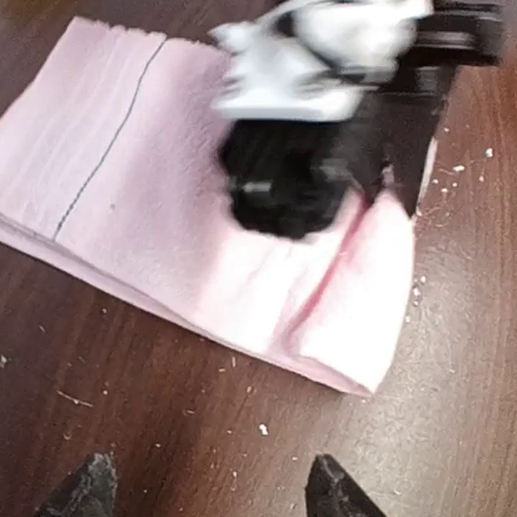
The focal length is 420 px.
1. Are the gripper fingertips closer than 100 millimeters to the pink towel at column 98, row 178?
No.
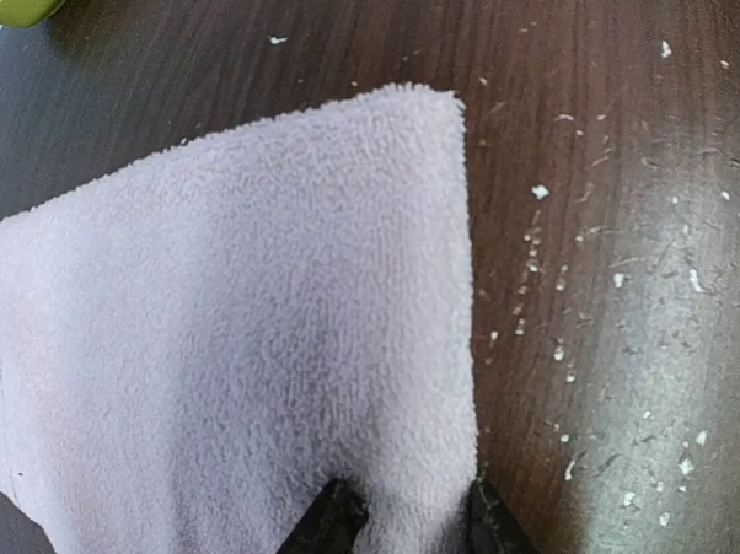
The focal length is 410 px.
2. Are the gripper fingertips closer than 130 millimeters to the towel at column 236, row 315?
Yes.
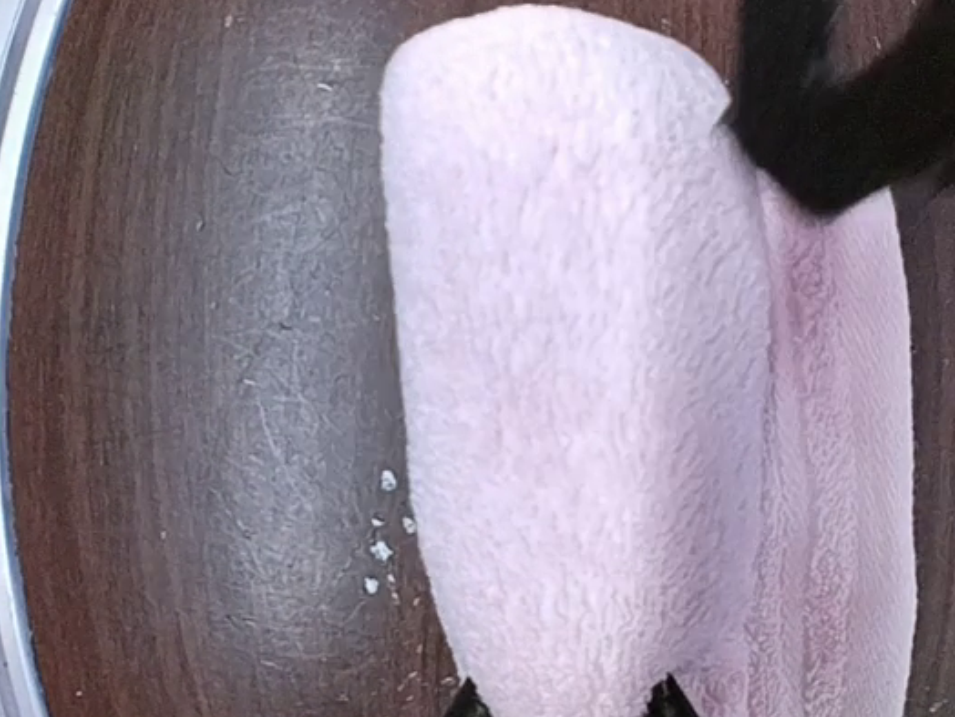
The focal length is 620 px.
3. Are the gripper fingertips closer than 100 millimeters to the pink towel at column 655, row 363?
Yes.
